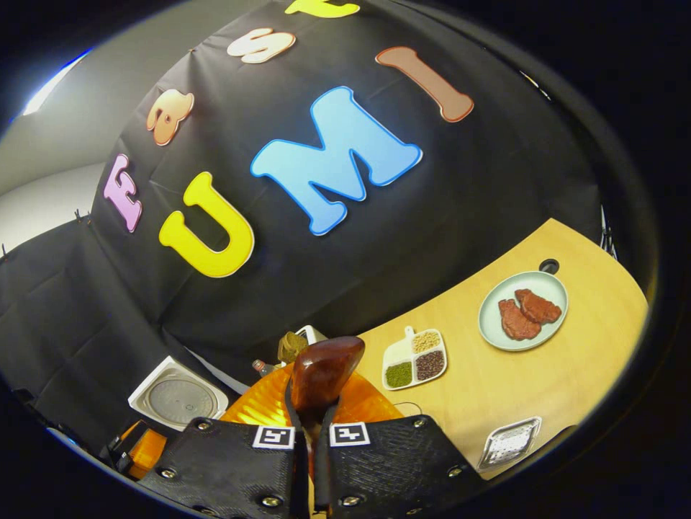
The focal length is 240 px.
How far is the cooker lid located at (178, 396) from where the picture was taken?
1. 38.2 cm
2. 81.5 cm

1. 38.2 cm

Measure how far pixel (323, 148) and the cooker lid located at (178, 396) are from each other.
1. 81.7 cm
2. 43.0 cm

1. 81.7 cm

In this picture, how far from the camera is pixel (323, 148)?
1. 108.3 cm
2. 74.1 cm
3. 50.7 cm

3. 50.7 cm

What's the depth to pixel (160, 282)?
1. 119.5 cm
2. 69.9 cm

2. 69.9 cm

